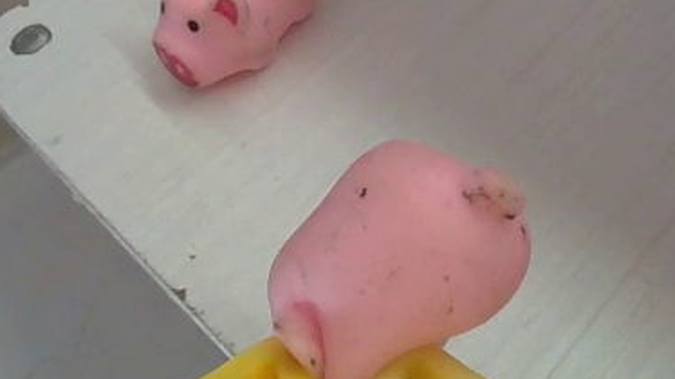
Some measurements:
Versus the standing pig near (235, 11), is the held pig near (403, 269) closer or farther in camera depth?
closer
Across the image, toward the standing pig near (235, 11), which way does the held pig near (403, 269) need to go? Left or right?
left
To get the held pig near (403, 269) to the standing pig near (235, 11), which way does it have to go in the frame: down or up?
up
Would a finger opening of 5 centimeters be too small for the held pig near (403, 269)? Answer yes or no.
No
